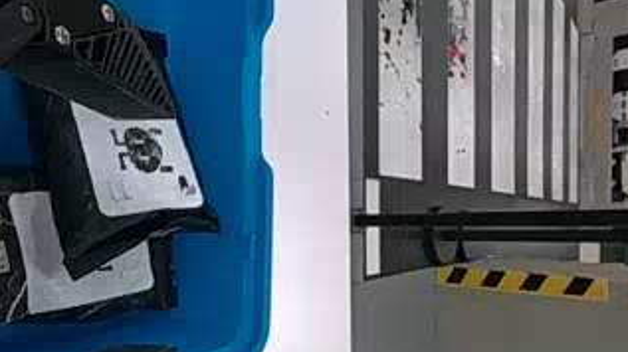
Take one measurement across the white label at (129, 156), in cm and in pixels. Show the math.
Actual span ~ 5.1 cm
Endpoints: (90, 167), (184, 142)
Apparent span = sqrt((184 - 90)**2 + (167 - 142)**2) = 97 px
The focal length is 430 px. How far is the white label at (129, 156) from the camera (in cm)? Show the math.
Distance from the camera = focal length * actual span / apparent span = 430 * 5.1 / 97 = 22.6 cm
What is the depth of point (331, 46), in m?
0.415
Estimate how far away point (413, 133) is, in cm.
212.1
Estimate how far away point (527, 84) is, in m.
3.671
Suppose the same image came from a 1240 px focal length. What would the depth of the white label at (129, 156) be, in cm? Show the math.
Distance from the camera = focal length * actual span / apparent span = 1240 * 5.1 / 97 = 65.2 cm
